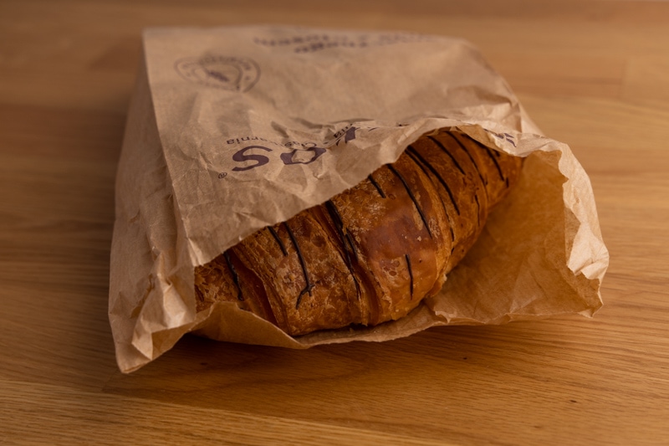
<question>how far apart the croissant at pixel (368, 240) and the brown paper bag at pixel (310, 151)</question>
<answer>About 4.4 centimeters.</answer>
<question>From the camera, how far is the croissant?</question>
<answer>About 45.8 centimeters.</answer>
